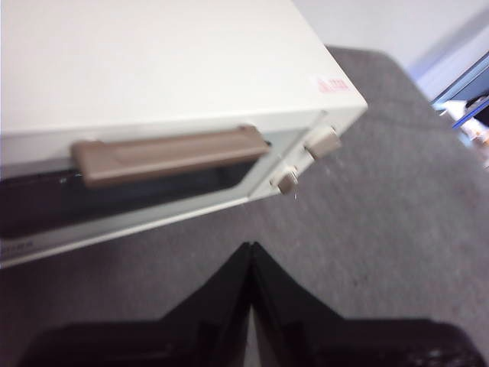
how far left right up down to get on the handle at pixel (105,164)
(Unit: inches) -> 3.3 inches to the left, 0.5 inches up.
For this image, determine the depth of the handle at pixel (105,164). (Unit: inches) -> Around 7.9 inches.
